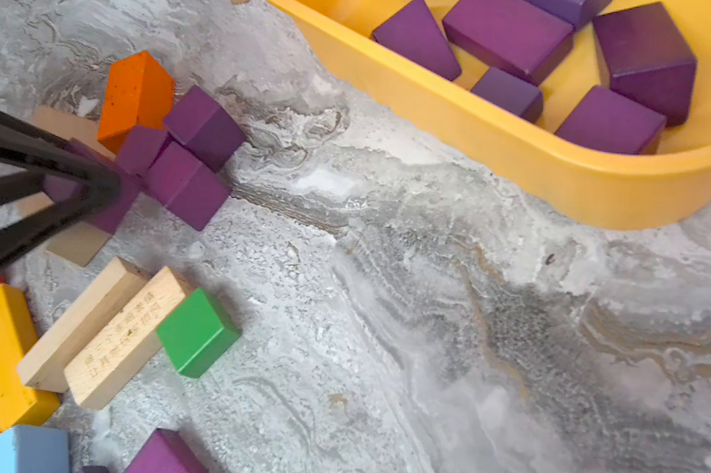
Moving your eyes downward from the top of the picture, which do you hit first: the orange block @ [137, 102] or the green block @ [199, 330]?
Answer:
the orange block
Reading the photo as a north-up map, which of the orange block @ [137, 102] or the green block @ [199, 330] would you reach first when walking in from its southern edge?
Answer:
the green block
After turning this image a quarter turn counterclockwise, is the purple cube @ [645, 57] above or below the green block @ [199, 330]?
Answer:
above
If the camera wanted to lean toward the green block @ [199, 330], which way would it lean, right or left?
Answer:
left
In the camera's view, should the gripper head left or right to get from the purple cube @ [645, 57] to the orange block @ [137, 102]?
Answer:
left
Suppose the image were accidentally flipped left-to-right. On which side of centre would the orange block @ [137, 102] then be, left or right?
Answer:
right
